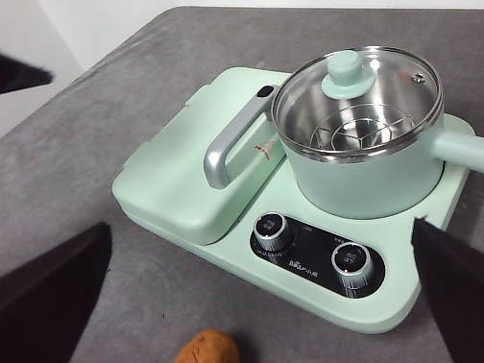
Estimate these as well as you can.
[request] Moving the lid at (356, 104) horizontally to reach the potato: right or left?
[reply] Left
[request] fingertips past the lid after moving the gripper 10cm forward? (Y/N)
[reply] N
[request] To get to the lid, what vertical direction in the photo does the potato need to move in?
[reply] Up
